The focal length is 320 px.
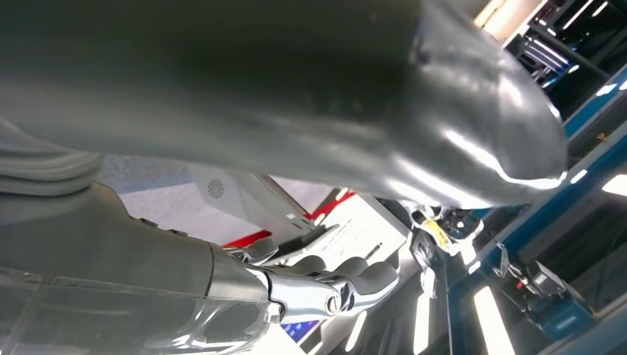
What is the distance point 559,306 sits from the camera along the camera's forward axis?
5.427 feet

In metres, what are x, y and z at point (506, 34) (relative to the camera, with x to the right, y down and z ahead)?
(1.447, -1.100, 2.352)

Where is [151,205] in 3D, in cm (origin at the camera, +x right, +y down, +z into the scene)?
(-101.9, 15.4, 201.8)

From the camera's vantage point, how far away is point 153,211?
2077 mm

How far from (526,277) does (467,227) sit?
0.404 metres

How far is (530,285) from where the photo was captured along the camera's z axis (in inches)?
69.36

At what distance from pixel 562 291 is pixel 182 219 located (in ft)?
7.991

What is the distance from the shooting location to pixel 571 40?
4.774 m

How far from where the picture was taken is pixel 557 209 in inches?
121.96

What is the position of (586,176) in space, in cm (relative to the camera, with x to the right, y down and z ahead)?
(263.8, -5.2, 302.7)

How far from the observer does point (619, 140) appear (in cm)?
288.7

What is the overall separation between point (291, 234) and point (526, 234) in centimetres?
289.1

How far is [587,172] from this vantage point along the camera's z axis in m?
3.035

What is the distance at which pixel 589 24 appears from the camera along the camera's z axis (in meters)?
4.635

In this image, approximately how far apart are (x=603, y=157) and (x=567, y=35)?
9.644 ft

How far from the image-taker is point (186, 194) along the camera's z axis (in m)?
2.213
